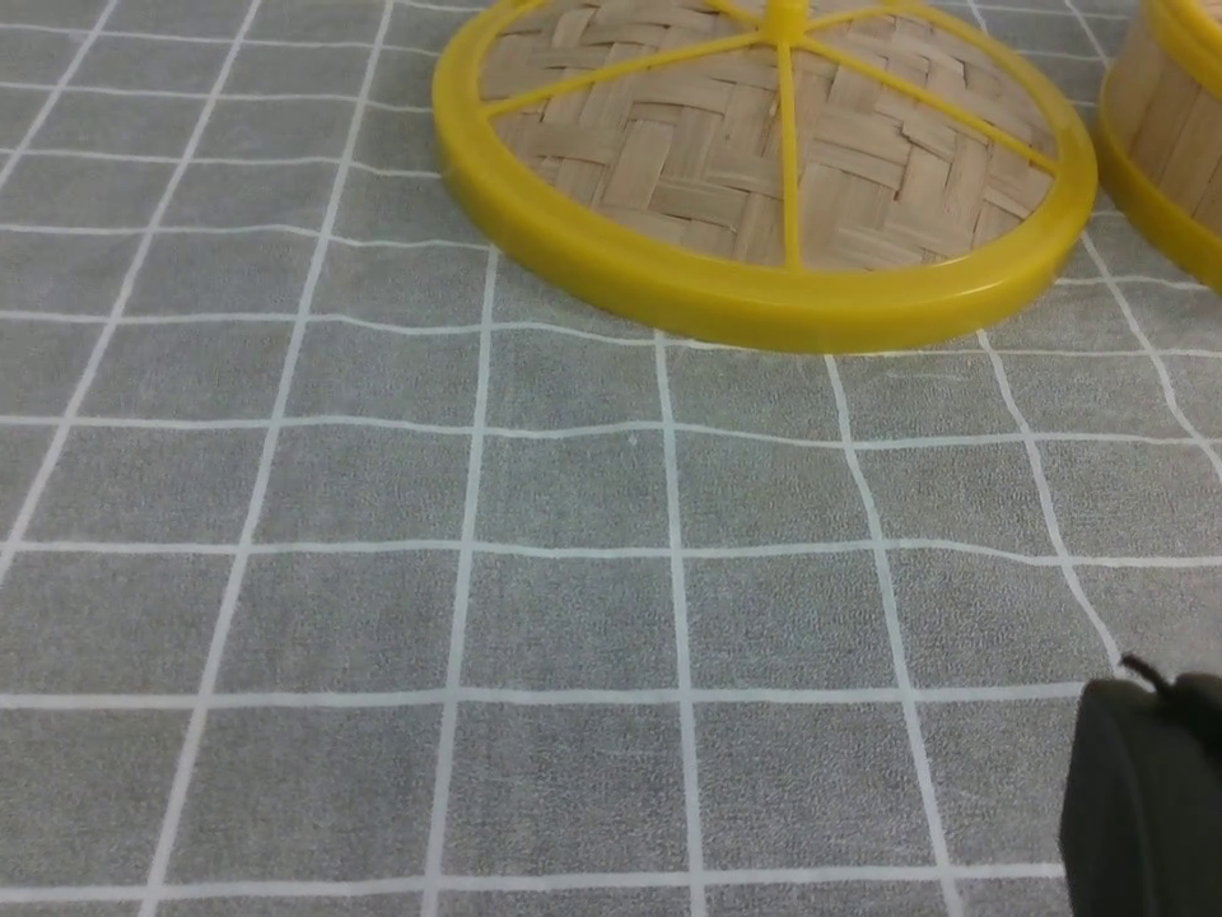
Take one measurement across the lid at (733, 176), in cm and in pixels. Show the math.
True size: about 21.2 cm
Edges: (444, 176), (1096, 176)
Apparent size = 1096 - 444 = 652 px
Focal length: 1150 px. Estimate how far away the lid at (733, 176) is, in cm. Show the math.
Distance from the camera = focal length * true size / apparent size = 1150 * 21.2 / 652 = 37.4 cm
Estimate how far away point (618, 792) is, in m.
0.225
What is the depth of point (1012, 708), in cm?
24.9
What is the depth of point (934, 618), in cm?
26.5
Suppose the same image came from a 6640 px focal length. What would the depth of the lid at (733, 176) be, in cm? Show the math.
Distance from the camera = focal length * true size / apparent size = 6640 * 21.2 / 652 = 215.9 cm
